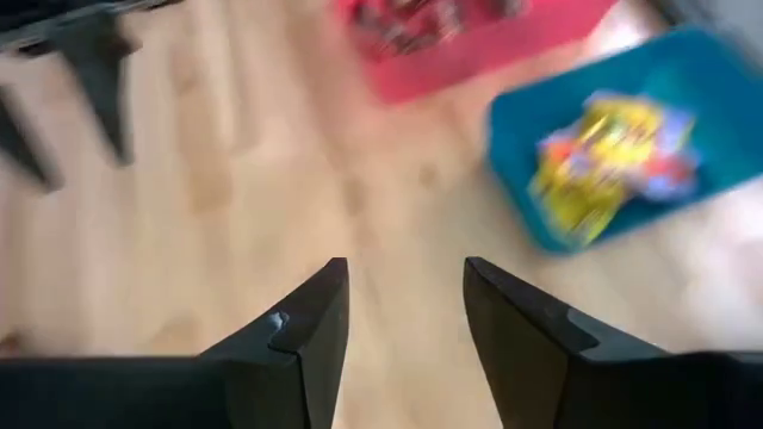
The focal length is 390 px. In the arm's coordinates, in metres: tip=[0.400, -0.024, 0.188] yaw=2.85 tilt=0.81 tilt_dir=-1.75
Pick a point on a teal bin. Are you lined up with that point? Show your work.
Teal bin: at (684, 69)
Where the gripper would land if lowered vertically: (424, 351)
Offset right in the image ≈ 0.216 m
Offset up in the image ≈ 0.204 m
Image right, in the arm's axes = (cos(yaw), sin(yaw)) = (cos(2.85), sin(2.85)) = (-0.958, 0.287)
Image up, in the arm's axes = (-sin(yaw), cos(yaw)) = (-0.287, -0.958)
Move = offset right × image right + offset up × image up = 0.216 × (-0.958, 0.287) + 0.204 × (-0.287, -0.958) = (-0.265, -0.133) m
Goal = tip + move = (0.400, -0.024) + (-0.265, -0.133) = (0.135, -0.157) m
Distance to move = √((-0.265)² + (-0.133)²) = 0.297 m
Lined up (within 0.02 m)? 0.297 ≥ 0.02, so no
